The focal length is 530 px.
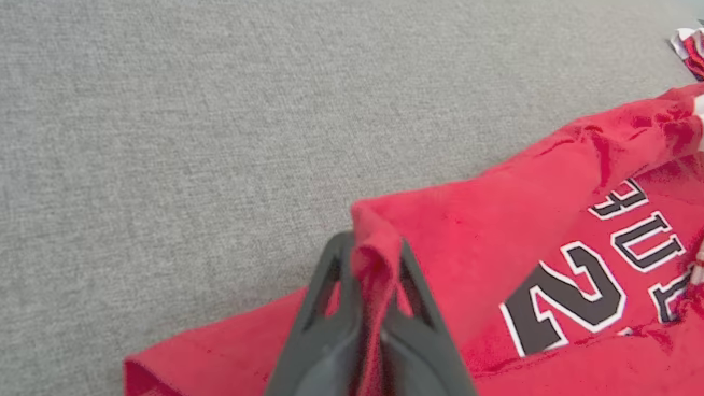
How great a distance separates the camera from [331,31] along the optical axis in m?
0.258

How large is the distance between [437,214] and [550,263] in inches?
3.72

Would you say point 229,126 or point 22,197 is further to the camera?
point 229,126

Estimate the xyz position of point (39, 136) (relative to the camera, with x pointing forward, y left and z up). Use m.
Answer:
(0.173, 0.100, 0.020)

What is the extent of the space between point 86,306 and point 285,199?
2.93 inches

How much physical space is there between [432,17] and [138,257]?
217mm

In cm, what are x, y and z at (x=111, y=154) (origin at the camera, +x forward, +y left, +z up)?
(17.9, 8.0, 1.4)

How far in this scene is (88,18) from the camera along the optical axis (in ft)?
0.674

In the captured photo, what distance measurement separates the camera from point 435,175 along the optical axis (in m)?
0.237

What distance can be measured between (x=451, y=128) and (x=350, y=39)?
0.218ft

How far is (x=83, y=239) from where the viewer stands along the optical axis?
0.530 ft

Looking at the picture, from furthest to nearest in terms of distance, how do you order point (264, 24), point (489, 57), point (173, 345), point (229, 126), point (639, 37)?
point (639, 37)
point (489, 57)
point (264, 24)
point (229, 126)
point (173, 345)

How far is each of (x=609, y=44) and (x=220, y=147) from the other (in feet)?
1.100

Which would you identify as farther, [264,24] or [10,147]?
[264,24]

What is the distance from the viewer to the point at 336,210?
204 millimetres

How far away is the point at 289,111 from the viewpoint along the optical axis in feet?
0.722

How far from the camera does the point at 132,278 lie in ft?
0.530

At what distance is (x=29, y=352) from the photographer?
14.1 cm

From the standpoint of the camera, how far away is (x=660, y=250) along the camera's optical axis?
278 millimetres

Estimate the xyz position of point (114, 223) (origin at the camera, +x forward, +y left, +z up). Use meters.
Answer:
(0.167, 0.074, -0.008)

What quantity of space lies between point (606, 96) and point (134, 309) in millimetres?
319

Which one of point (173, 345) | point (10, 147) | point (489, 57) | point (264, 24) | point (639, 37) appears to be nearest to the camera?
point (173, 345)
